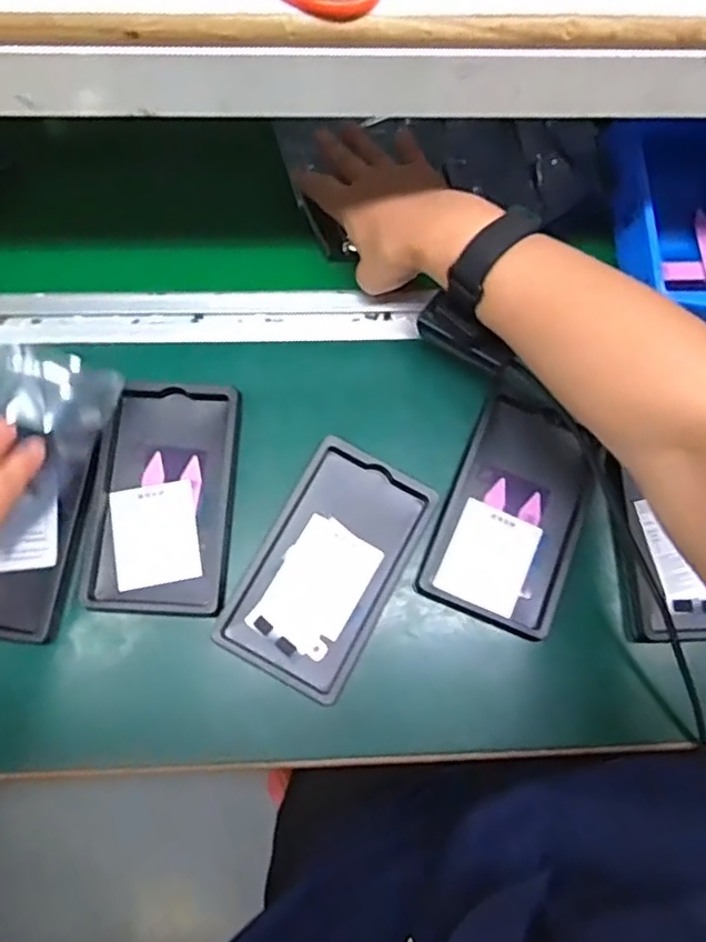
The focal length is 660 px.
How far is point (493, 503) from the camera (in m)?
0.462
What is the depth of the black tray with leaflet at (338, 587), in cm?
45.3
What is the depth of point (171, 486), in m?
0.451
